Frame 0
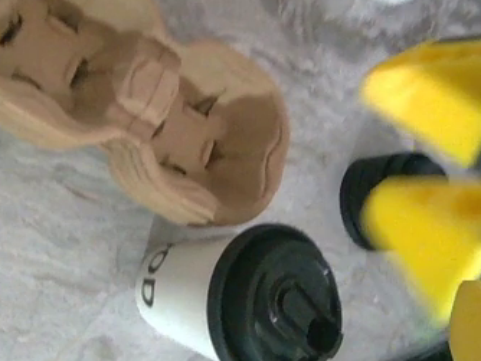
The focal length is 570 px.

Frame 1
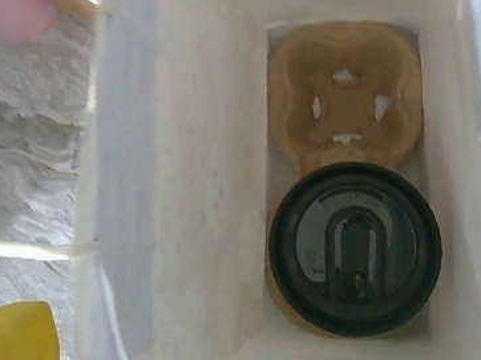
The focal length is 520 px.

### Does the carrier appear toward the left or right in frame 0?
Left.

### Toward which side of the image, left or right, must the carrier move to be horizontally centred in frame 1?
Left.

